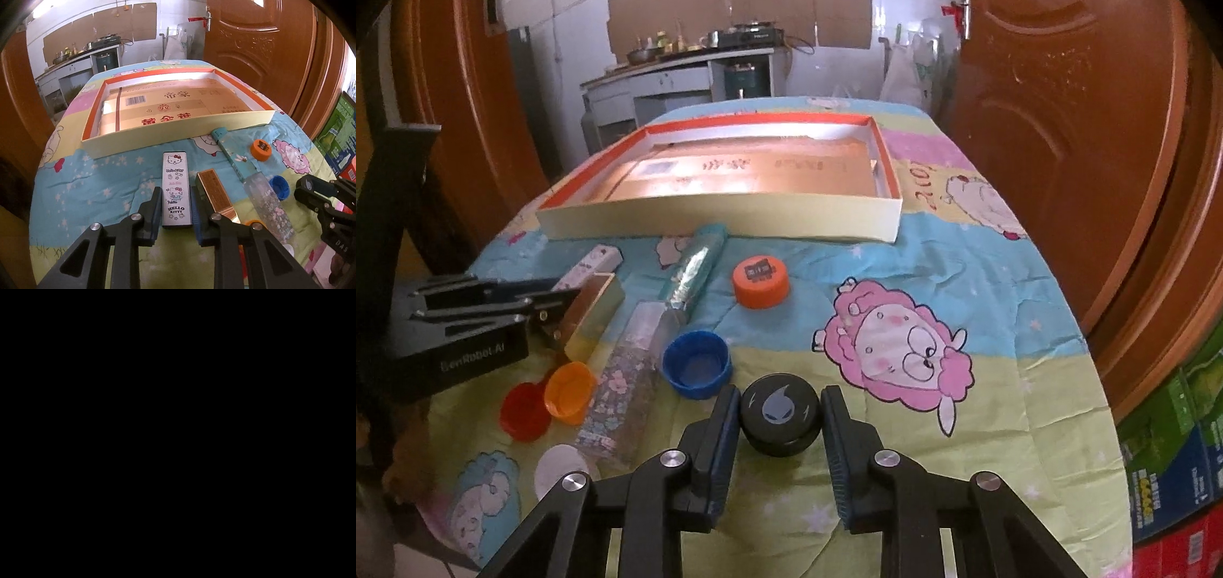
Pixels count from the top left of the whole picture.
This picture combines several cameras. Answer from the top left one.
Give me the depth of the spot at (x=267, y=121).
8.0 in
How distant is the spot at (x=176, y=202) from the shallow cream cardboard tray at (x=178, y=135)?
3.4 in
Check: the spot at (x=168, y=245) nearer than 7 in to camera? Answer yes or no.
yes
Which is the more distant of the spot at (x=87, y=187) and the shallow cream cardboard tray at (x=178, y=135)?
the shallow cream cardboard tray at (x=178, y=135)
